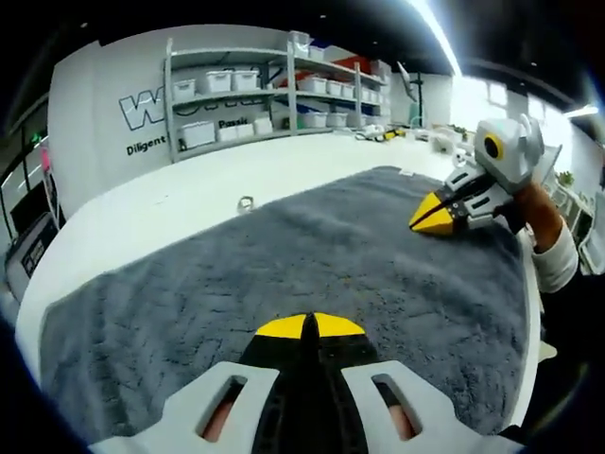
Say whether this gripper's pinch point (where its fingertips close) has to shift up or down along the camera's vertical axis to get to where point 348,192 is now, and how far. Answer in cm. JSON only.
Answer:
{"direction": "up", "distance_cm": 10.3}

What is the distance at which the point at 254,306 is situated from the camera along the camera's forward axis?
15.2 centimetres

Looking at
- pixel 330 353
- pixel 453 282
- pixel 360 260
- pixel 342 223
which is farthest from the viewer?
pixel 342 223

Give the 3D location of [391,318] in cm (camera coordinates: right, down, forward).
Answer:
(6.0, 6.4, 12.0)

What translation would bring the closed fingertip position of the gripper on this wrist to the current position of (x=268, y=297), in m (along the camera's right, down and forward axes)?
(-0.029, 0.009, 0.035)

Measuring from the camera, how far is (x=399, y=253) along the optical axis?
17.2 cm

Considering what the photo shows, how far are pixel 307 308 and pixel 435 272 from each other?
0.112 metres

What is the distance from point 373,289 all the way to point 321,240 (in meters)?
0.084

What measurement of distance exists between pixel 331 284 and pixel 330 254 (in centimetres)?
3.8

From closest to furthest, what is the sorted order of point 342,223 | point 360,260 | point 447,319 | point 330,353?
point 330,353, point 447,319, point 360,260, point 342,223

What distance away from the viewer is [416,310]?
11.9cm

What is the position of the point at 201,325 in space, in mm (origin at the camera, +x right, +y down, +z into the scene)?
(-89, 85, 139)

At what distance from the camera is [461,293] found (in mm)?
115

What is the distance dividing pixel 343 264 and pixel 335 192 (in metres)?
0.163

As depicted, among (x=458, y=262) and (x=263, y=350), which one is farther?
(x=458, y=262)

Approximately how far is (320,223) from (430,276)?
0.139 meters

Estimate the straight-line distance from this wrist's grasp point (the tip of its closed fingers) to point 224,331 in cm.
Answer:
7.0

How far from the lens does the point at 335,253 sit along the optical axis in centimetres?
19.2

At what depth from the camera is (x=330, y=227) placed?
0.229 metres

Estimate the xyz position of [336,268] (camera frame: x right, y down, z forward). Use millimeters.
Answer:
(27, 37, 175)

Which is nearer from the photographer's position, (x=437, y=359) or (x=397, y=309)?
(x=437, y=359)

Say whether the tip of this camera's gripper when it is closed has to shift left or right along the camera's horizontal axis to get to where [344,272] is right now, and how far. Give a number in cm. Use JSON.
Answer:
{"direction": "right", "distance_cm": 3.6}

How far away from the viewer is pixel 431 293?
126 millimetres

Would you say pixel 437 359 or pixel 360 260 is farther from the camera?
pixel 360 260

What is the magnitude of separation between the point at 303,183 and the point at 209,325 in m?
0.296

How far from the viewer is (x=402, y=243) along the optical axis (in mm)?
183

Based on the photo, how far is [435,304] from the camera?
0.387ft
